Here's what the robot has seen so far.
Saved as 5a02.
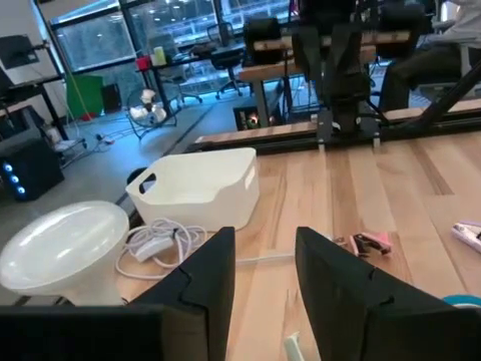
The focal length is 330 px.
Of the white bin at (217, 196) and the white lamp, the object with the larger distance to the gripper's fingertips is the white bin.
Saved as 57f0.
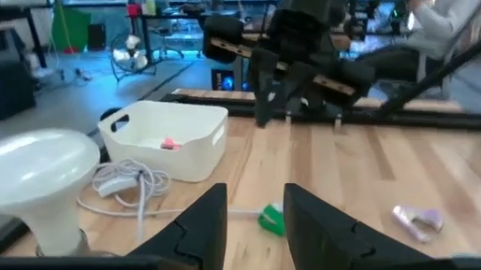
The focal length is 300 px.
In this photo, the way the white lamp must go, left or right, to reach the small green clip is right.
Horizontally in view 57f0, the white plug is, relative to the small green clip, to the left.
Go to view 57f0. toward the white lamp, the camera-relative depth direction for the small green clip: closer
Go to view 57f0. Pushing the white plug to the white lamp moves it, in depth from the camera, closer
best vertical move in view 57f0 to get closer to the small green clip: down
